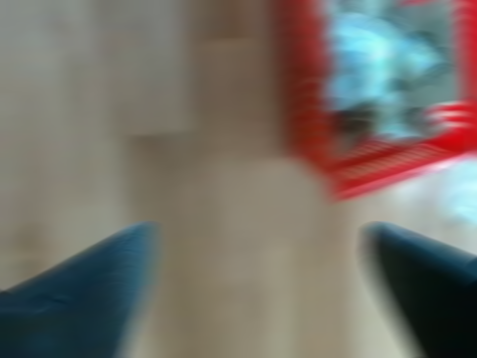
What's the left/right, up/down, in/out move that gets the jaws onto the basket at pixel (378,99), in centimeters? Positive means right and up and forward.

7.3, 3.4, 9.2

